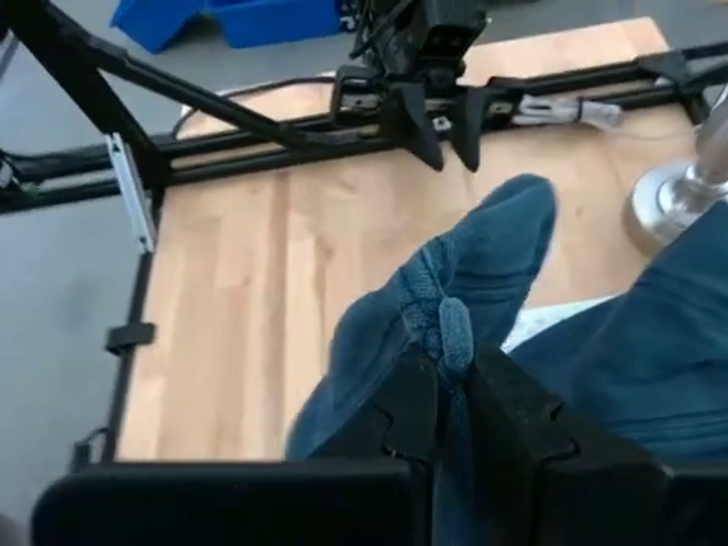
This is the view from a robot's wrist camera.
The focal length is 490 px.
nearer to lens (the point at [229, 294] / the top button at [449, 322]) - the top button at [449, 322]
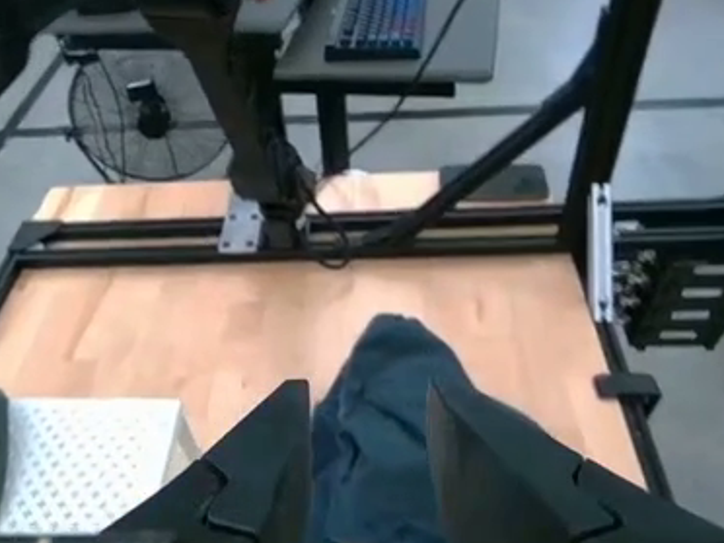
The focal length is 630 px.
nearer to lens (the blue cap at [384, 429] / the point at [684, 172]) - the blue cap at [384, 429]
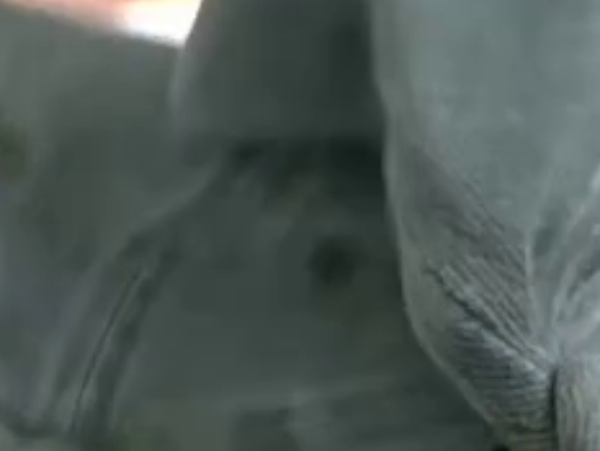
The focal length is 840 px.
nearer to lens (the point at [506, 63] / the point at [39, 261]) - the point at [506, 63]
